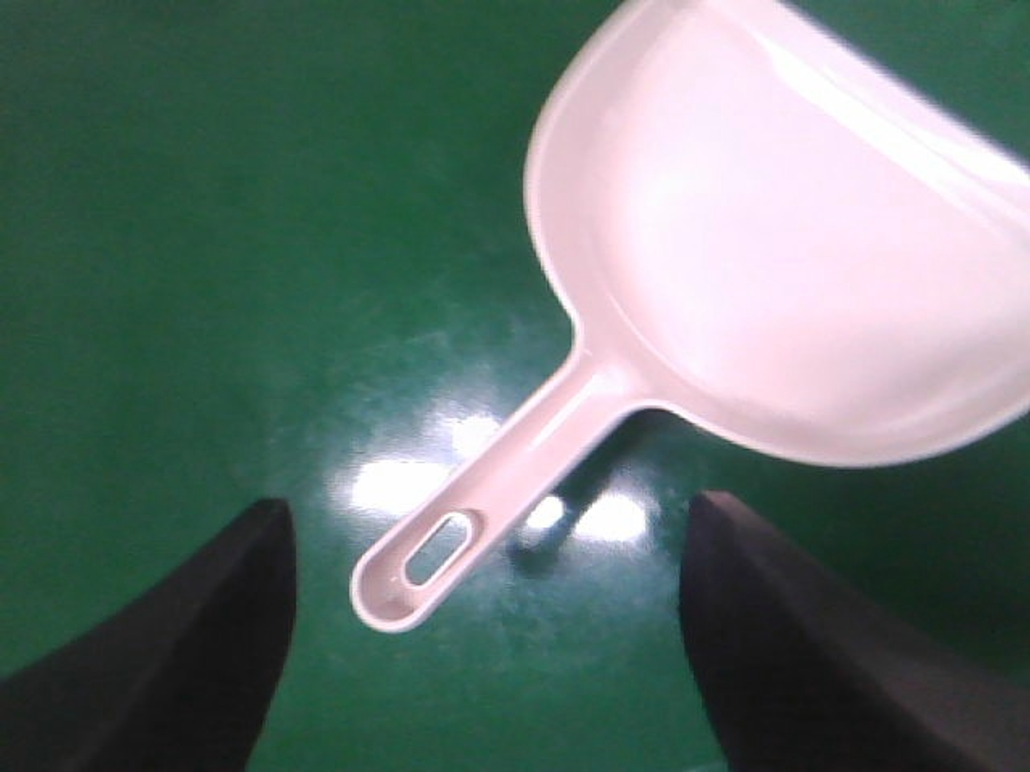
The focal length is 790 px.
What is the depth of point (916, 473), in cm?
31.8
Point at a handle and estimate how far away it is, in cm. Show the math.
Location: (588, 394)
Opposite edges: (362, 619), (615, 367)
Size in the image = √((615 − 362)² + (619 − 367)²) = 357 px
Real size ≈ 12.4 cm
Distance = focal length × real size ÷ size in the image = 790 × 12.4 ÷ 357 = 27.4 cm
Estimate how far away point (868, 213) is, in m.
0.335
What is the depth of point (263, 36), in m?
0.451
